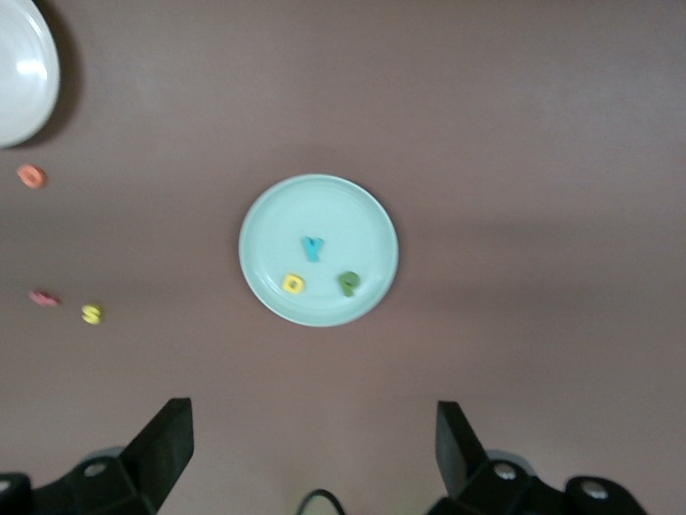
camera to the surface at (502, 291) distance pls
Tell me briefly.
Maybe 56.7 centimetres.
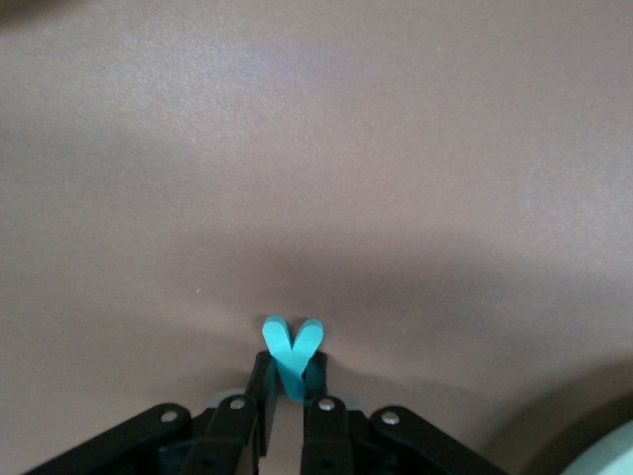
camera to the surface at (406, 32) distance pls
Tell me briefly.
Maybe 14.1 centimetres.
